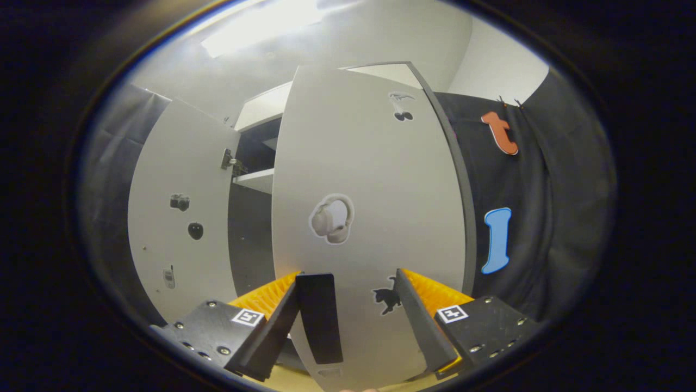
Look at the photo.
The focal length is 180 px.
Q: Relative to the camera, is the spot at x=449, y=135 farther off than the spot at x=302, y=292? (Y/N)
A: Y
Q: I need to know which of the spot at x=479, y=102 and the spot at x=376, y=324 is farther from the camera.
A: The spot at x=479, y=102
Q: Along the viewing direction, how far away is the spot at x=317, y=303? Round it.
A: 5 inches
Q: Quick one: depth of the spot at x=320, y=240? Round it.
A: 6 inches
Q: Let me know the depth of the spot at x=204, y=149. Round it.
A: 10 inches
